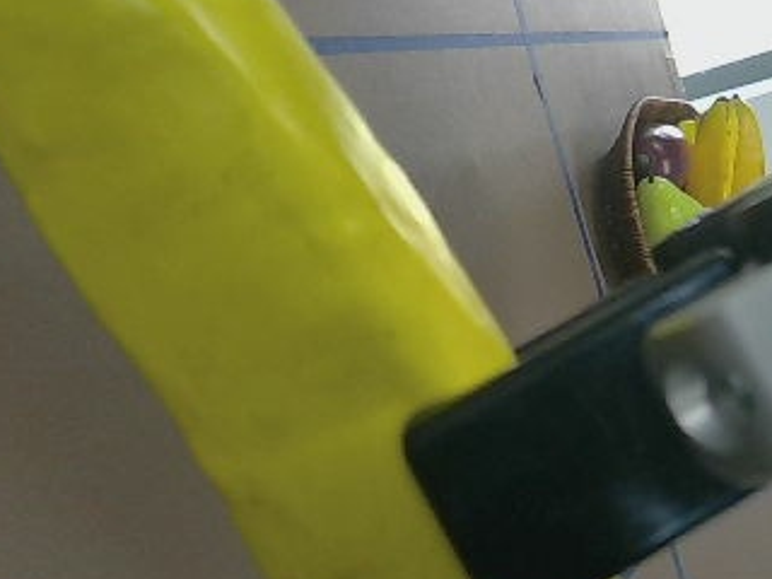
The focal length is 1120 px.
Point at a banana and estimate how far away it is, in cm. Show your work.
Pixel: (297, 310)
Edges: (143, 372), (423, 206)
Apparent size = √((423 - 143)² + (372 - 206)²) = 326 px
Physical size ≈ 3.6 cm
Depth = focal length × physical size / apparent size = 1120 × 3.6 / 326 = 12.4 cm
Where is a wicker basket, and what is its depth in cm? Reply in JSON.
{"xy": [623, 249], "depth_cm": 91.9}
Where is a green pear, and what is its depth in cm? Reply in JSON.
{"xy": [662, 196], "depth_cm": 89.2}
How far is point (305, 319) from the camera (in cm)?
11.4
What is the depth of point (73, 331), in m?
0.435
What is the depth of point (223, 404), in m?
0.117
